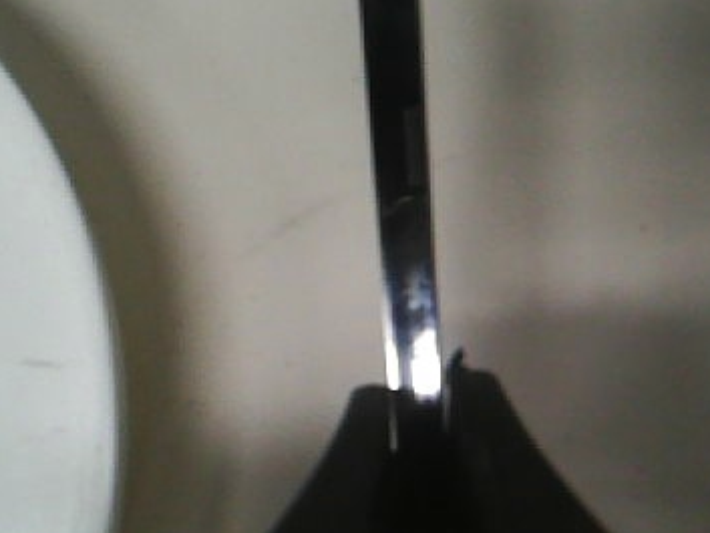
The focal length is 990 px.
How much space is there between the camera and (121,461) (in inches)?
6.15

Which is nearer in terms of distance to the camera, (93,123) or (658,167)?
(658,167)

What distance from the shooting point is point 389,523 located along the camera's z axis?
0.089 m

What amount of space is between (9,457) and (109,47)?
0.225 ft

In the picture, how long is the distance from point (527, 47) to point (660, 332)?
0.048m

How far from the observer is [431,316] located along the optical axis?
102 mm

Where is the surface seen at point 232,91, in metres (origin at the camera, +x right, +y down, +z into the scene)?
(-0.020, -0.029, 0.163)

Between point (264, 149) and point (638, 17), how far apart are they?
0.063 m

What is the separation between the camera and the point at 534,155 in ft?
0.498

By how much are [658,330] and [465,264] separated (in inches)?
1.19

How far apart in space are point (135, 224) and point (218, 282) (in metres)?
0.017

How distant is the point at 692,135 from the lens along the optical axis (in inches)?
5.79

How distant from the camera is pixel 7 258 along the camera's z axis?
0.549 ft

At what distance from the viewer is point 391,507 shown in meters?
0.091

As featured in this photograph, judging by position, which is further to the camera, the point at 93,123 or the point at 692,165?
the point at 93,123

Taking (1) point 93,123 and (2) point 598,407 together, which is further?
(1) point 93,123

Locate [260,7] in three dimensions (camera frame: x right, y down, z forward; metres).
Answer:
(-0.016, -0.043, 0.164)

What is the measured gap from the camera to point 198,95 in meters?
0.165

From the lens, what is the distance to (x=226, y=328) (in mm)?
160

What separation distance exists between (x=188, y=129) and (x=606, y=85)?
0.068 meters

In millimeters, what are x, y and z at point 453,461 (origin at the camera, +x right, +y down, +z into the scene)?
(10, 20, 103)
